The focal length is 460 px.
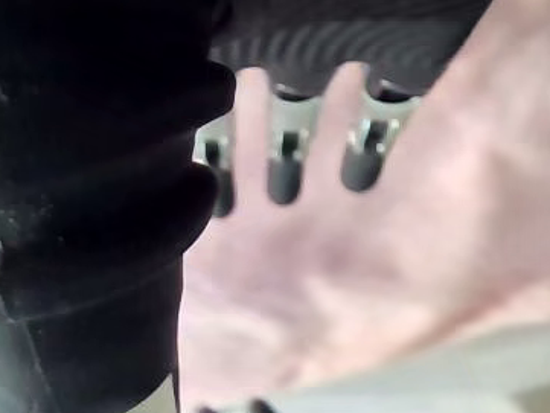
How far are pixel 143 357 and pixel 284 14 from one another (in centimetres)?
6.3

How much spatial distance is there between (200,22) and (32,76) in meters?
0.023

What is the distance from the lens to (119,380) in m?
0.075

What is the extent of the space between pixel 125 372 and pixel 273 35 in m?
0.065

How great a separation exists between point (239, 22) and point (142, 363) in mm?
58

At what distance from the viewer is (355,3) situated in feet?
0.267

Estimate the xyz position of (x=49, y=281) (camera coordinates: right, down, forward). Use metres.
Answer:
(-0.029, 0.010, 0.058)

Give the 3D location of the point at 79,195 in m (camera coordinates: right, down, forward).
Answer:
(-0.024, -0.001, 0.056)

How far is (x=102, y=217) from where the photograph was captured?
0.196 feet

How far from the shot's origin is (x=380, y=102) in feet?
0.425

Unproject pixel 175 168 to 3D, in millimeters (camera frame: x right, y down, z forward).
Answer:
(-14, -5, 66)

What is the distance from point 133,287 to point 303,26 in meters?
0.055

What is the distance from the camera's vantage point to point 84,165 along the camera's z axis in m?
0.053

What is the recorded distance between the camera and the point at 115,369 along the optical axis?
73 millimetres

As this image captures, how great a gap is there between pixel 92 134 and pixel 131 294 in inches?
1.03

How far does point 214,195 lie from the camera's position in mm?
76

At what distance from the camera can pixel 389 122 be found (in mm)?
140

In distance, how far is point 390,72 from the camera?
11.0 cm
